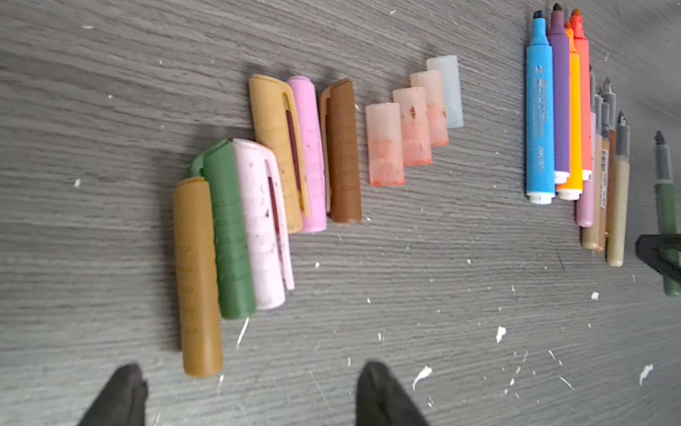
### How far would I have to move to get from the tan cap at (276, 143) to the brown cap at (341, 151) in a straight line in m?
0.036 m

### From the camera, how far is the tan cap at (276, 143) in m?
0.184 m

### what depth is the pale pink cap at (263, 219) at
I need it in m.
0.180 m

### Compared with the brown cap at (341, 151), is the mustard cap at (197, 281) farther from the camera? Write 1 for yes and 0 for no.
0

